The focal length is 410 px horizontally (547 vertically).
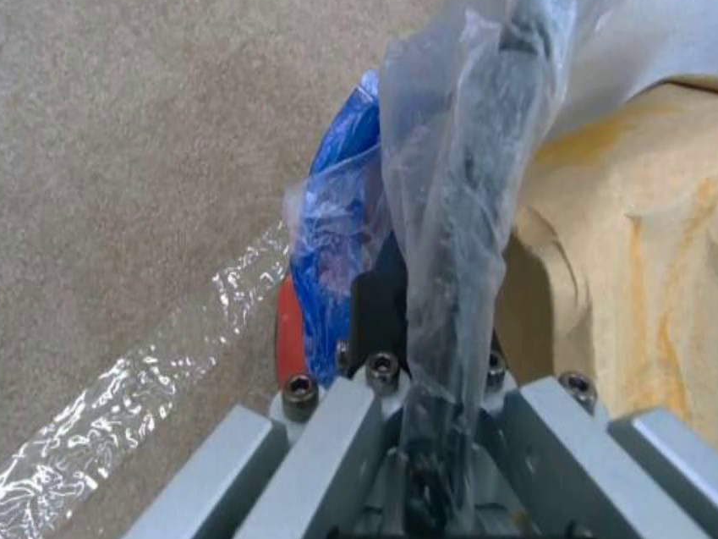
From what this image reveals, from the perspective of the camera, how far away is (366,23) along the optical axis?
0.501 m

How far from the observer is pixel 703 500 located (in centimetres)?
6.3

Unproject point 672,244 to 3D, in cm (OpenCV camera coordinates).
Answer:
(8.0, -0.5, 10.2)

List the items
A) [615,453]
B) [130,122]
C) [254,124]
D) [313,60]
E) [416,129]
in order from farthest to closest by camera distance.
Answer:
[313,60] → [254,124] → [130,122] → [416,129] → [615,453]

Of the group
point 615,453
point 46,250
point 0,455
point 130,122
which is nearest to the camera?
point 615,453

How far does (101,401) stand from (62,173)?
0.127 metres

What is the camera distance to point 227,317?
12.84 inches

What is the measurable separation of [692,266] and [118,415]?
0.310 metres

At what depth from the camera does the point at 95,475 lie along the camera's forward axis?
0.264m

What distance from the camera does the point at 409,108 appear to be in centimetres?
11.0

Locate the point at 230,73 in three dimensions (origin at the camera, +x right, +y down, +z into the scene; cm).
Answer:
(-12.0, -13.8, 38.8)

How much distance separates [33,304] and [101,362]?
50mm

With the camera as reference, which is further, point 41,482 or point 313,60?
point 313,60

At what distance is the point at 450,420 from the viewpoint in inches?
3.37

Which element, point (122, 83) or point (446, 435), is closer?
point (446, 435)

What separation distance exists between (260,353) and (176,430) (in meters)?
0.072

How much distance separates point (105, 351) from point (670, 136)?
0.318 m

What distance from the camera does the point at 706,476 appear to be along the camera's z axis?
0.064m

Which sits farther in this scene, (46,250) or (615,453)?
(46,250)

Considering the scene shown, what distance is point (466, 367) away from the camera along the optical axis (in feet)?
0.288

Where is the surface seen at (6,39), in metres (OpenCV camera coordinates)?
(-0.258, -0.126, 0.305)

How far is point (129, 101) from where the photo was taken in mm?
336

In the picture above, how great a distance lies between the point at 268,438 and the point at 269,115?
351 millimetres
